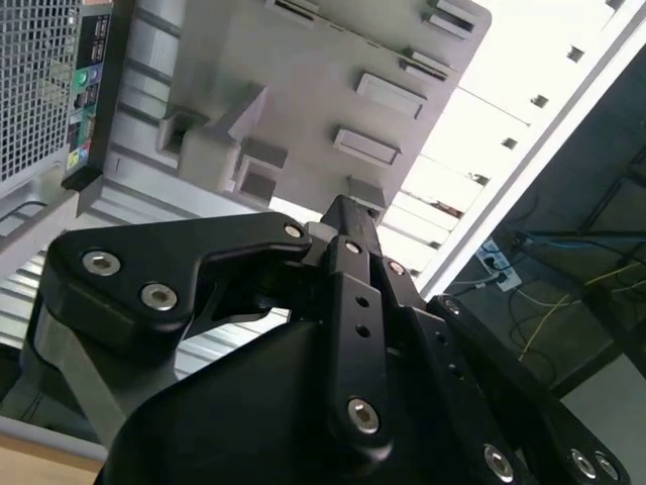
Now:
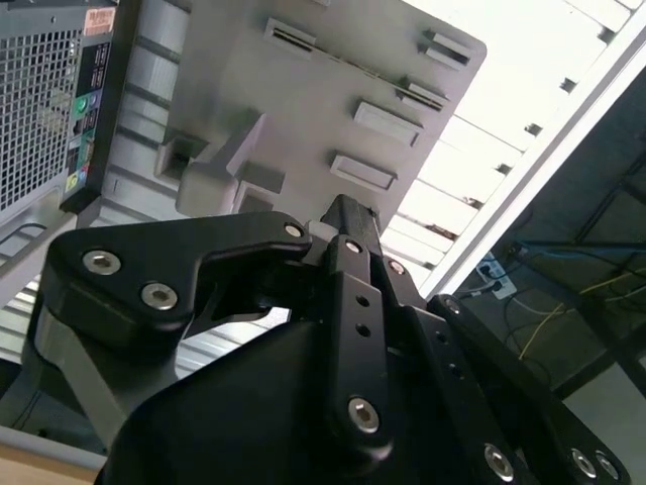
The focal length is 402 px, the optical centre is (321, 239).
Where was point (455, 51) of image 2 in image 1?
[460, 17]
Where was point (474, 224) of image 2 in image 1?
[480, 201]
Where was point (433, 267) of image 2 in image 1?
[438, 246]
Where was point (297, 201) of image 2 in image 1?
[300, 178]
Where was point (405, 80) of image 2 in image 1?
[408, 49]
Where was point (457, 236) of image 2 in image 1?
[461, 215]
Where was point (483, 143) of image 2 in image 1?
[489, 116]
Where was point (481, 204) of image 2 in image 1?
[487, 180]
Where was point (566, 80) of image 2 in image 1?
[573, 49]
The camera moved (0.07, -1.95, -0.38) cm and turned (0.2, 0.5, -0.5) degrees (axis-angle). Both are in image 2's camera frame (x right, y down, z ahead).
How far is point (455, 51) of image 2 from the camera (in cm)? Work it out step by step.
Same point in image 1: (460, 17)
Lens distortion: small
Corrected for the turn = (460, 17) rotated by (-0.2, -0.5, 0.5) degrees = (458, 21)
Shift in y = 21 - 51 = -30 px
Pixels from centre = 21 - 239 = -218 px
Depth = (focal length * move down - pixels from centre * move ahead) / shift = (402 * (-1.95) - (-218) * (-0.38)) / (-30) = (-783.9 - 82.84) / (-30) = -866.74 / (-30) = 28.9 cm
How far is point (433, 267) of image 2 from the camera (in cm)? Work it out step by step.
Same point in image 1: (438, 246)
Lens distortion: small
Corrected for the turn = (438, 246) rotated by (-0.2, -0.5, 0.5) degrees = (434, 248)
Shift in y = 248 - 267 = -19 px
Pixels from centre = 248 - 239 = 9 px
Depth = (focal length * move down - pixels from centre * move ahead) / shift = (402 * (-1.95) - 9 * (-0.38)) / (-19) = (-783.9 - (-3.42)) / (-19) = -780.48 / (-19) = 41.1 cm
